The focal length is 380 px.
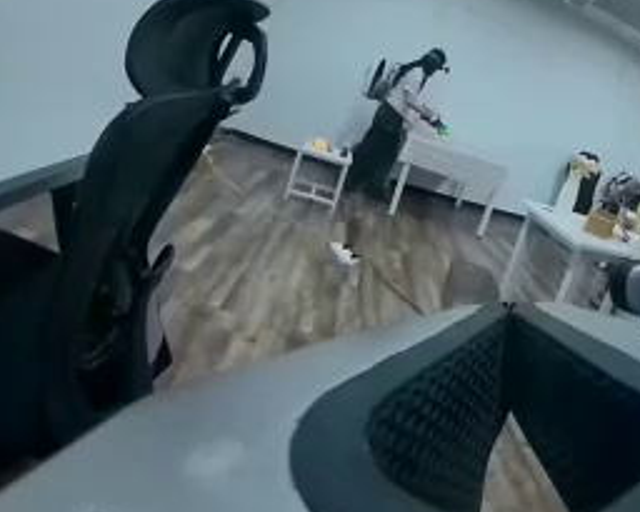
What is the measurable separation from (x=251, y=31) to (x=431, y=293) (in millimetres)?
2001

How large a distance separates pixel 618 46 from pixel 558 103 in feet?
3.792

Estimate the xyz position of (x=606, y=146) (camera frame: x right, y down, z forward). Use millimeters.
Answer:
(3355, -1157, 3527)

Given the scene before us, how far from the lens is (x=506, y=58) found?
3.359 metres

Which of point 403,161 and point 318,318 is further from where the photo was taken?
point 403,161

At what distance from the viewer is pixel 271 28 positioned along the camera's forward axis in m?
3.693

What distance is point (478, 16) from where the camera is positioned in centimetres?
322.9

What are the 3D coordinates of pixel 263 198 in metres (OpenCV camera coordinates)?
(-0.419, -0.407, 2.975)

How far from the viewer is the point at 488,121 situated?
3.674 metres

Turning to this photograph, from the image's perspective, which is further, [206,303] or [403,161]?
[403,161]

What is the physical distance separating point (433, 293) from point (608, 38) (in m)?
3.793

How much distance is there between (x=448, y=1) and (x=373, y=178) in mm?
2087

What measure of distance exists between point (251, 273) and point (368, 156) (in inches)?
75.04

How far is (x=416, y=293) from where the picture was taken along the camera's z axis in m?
2.258

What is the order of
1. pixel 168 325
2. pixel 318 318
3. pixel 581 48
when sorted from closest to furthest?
pixel 168 325 < pixel 318 318 < pixel 581 48

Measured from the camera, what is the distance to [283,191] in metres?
3.224

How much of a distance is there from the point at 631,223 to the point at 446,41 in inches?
112.52

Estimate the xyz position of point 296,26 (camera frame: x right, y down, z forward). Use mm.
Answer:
(-410, -2298, 3640)

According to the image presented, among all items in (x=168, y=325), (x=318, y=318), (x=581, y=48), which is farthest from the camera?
(x=581, y=48)

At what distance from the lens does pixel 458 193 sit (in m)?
4.086

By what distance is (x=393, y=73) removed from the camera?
329.6cm

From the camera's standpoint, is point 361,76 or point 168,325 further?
point 361,76

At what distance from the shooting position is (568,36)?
3100 mm
